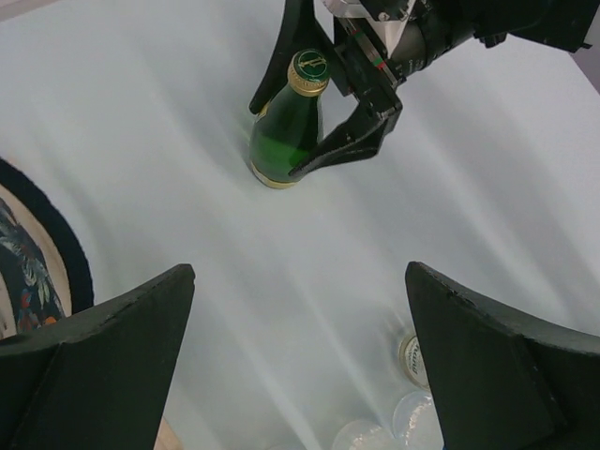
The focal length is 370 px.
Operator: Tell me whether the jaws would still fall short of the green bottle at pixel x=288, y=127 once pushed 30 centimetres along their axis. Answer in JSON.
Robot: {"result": false}
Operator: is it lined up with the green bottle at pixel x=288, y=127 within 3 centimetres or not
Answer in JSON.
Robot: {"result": false}
